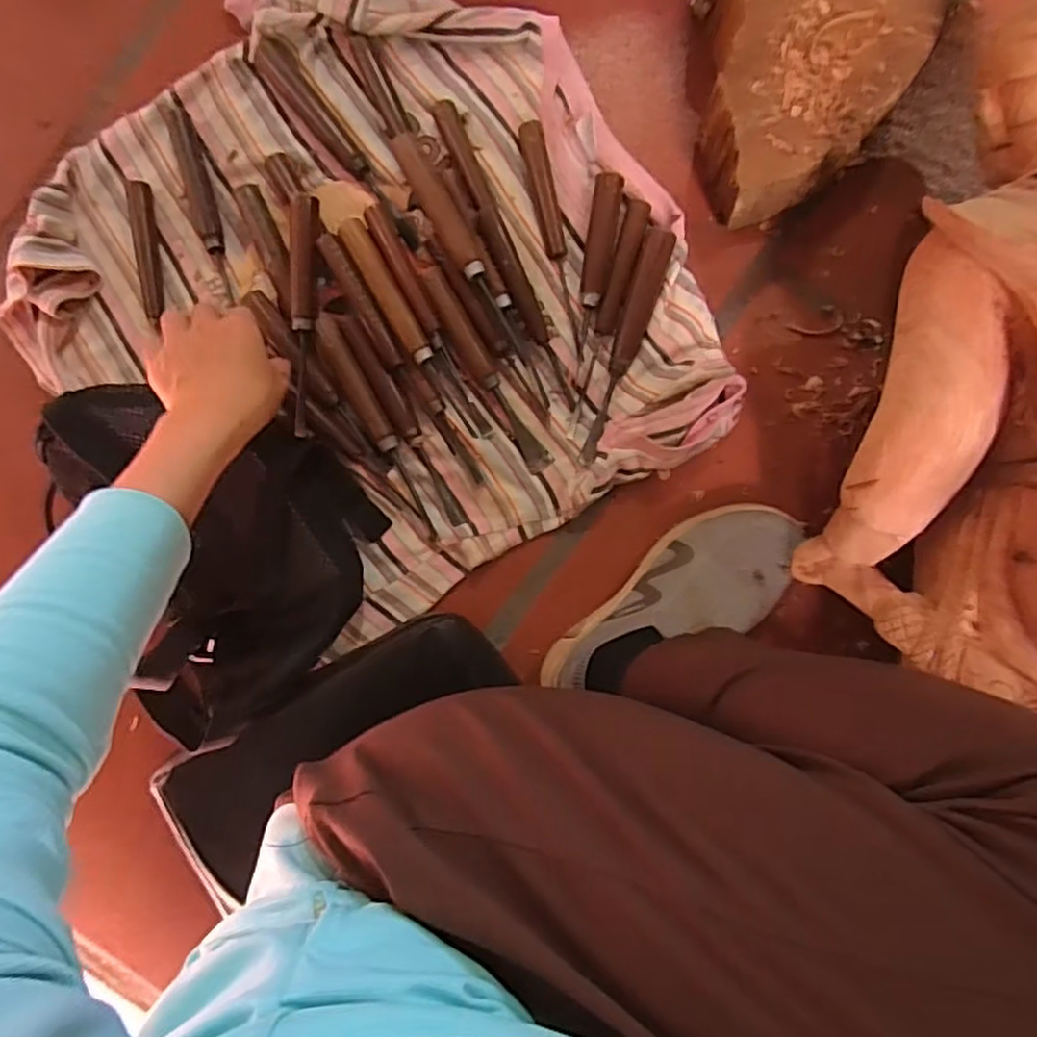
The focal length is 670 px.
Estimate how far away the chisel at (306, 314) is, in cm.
51.4
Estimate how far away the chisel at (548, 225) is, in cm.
53.2
